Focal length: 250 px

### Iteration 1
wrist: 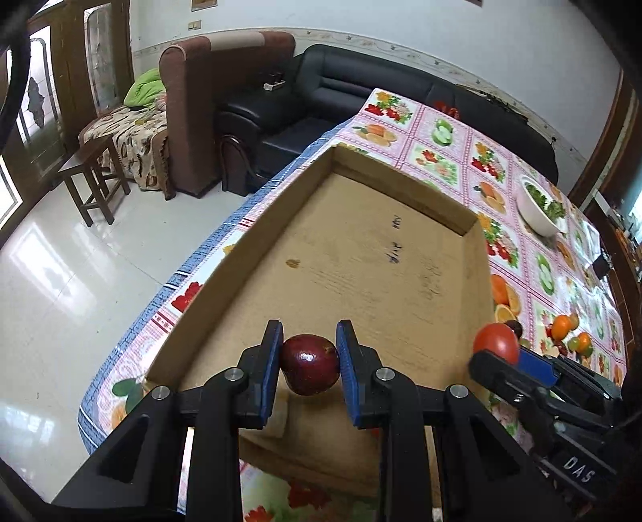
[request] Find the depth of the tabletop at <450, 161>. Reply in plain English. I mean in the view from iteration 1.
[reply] The z-distance from the camera to the tabletop at <450, 161> is 15.5 inches.
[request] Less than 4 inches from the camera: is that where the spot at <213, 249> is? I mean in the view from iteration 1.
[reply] no

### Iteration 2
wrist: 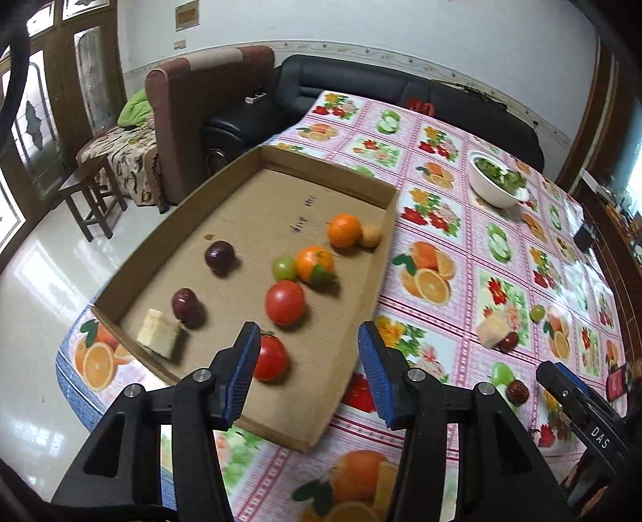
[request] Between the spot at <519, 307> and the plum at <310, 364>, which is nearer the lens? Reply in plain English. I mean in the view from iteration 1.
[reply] From the camera's viewpoint, the closer of the plum at <310, 364> and the spot at <519, 307> is the plum at <310, 364>.
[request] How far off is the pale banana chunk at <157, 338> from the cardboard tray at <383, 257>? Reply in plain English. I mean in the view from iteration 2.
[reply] The cardboard tray at <383, 257> and the pale banana chunk at <157, 338> are 8.0 inches apart.
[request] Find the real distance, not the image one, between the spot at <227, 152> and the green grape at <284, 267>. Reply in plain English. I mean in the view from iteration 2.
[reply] The distance from the spot at <227, 152> to the green grape at <284, 267> is 49.3 inches.
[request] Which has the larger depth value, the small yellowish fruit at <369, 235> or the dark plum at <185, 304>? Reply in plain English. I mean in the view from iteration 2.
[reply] As for the small yellowish fruit at <369, 235> and the dark plum at <185, 304>, the farther away is the small yellowish fruit.
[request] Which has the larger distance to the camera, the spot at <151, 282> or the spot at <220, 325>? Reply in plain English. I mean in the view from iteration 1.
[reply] Seen from the camera, of the spot at <151, 282> and the spot at <220, 325> the further one is the spot at <151, 282>.
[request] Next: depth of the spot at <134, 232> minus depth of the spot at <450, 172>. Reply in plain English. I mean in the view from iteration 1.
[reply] From the viewpoint, the spot at <134, 232> is farther than the spot at <450, 172> by approximately 32.3 inches.
